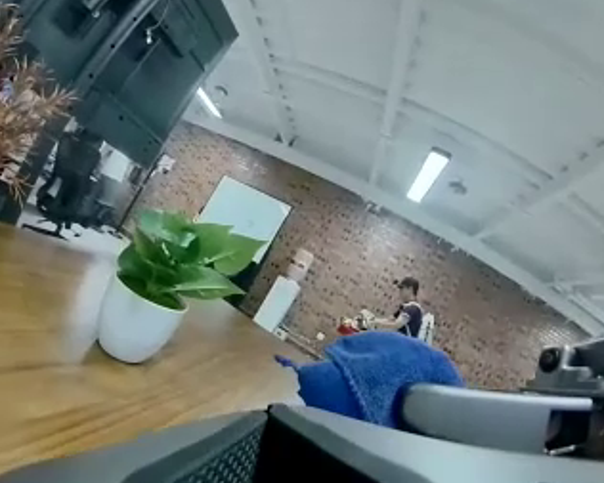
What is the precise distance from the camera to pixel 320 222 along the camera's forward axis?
13.059ft

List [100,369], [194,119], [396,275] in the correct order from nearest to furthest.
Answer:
[100,369] → [396,275] → [194,119]

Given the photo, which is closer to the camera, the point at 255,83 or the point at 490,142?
the point at 490,142

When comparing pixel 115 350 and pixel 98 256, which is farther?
pixel 98 256

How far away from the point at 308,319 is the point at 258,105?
295.2cm

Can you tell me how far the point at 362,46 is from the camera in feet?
7.716

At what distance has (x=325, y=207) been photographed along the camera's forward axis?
4037 mm

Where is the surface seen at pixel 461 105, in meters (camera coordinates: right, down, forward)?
(1.454, -1.237, 2.414)

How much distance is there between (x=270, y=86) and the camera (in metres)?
3.257

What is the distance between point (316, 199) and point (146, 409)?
3.933 meters

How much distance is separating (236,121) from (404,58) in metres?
2.946

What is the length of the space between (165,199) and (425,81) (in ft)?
11.933

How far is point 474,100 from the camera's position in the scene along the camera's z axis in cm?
227.3

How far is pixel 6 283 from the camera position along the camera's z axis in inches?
9.23

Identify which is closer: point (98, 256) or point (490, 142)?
point (98, 256)

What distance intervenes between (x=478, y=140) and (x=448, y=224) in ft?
5.246

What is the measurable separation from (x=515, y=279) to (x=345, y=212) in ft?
8.794

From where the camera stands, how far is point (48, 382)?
165mm

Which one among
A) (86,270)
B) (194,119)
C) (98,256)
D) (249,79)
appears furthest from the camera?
(194,119)

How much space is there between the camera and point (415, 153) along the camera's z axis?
3300mm

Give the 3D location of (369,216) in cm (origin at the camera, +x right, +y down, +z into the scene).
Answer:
(93.8, -34.8, 401.1)

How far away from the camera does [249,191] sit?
3943mm

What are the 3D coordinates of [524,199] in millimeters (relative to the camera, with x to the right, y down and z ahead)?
(2477, -508, 2885)
